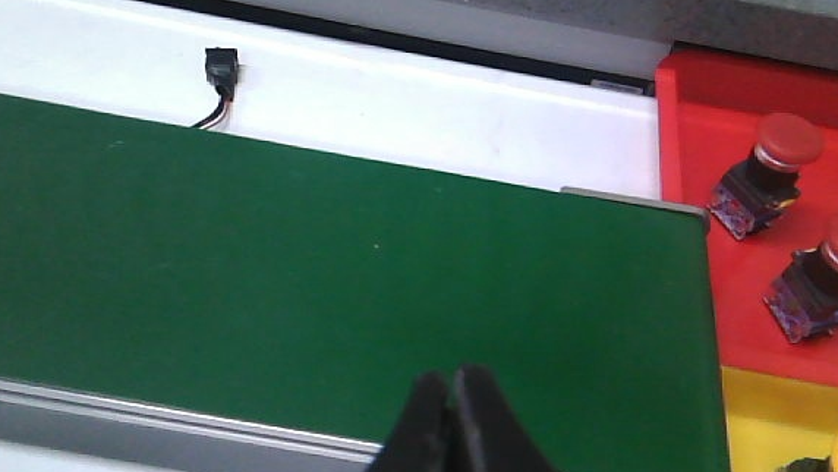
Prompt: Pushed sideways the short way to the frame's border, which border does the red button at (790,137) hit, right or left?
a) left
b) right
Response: b

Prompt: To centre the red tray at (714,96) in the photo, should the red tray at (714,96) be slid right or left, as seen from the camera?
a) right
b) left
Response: b

